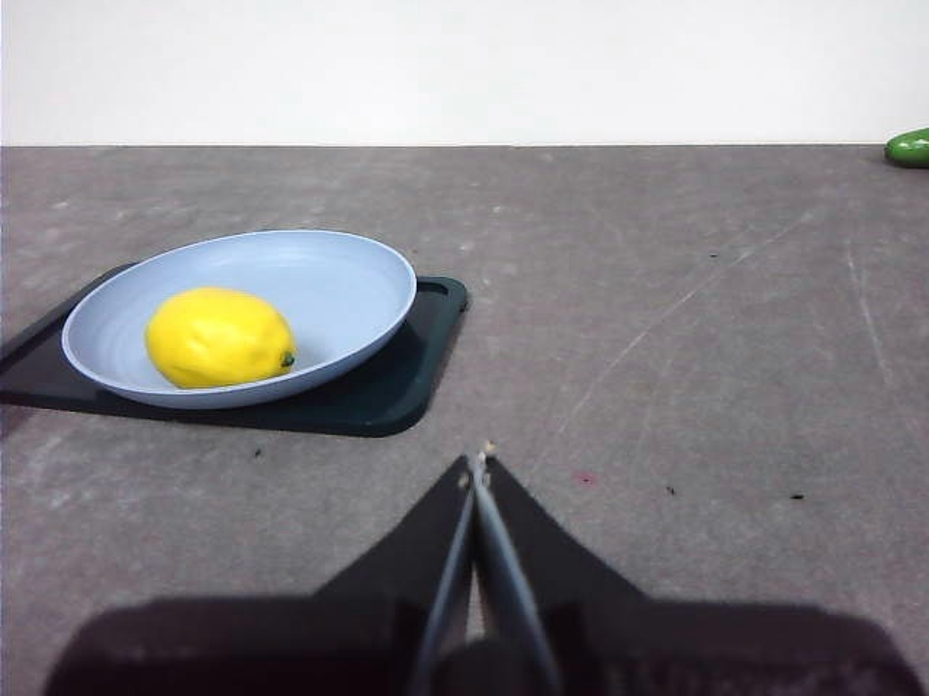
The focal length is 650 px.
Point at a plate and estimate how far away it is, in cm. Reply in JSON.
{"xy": [343, 290], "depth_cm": 43.0}
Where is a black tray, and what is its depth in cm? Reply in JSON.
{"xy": [382, 398], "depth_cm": 34.6}
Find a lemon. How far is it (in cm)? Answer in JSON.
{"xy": [211, 337], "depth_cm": 31.4}
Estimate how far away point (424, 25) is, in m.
0.686
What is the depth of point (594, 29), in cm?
66.7
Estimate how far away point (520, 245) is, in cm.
51.4
